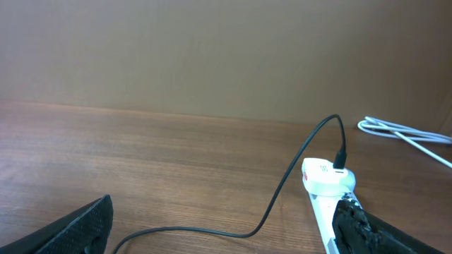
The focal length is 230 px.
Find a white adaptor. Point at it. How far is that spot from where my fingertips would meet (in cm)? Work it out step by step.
Where the fingertips would meet: pixel (223, 210), depth ≈ 9.5 cm
White adaptor: pixel (328, 182), depth ≈ 32.4 cm
Forward = object depth - fingertip depth = 32.4 - 9.5 = 22.9 cm
Right of the fingertips ≈ 14.9 cm
Down from the fingertips ≈ 4.5 cm
Total distance = √(forward² + right² + down²) = √(22.9² + 14.9² + 4.5²) = 27.7 cm
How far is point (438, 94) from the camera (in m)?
0.565
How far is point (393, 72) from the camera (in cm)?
55.1
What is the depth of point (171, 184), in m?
0.379
